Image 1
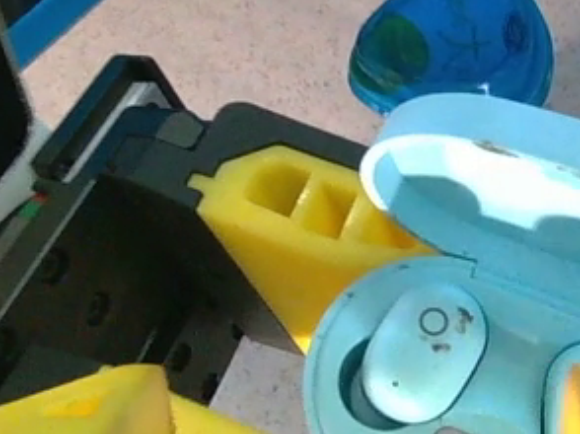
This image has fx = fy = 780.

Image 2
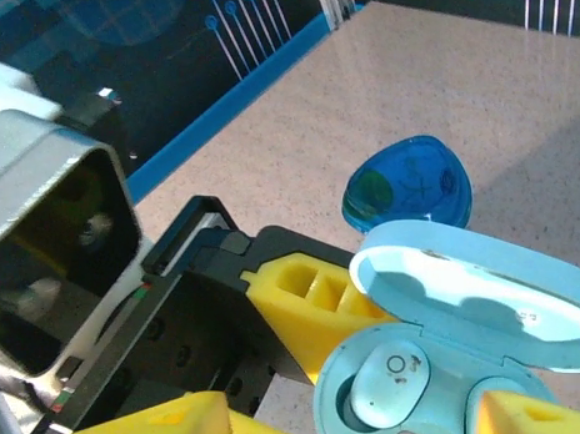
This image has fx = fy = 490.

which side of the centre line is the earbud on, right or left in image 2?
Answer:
right
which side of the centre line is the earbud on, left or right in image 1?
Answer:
right
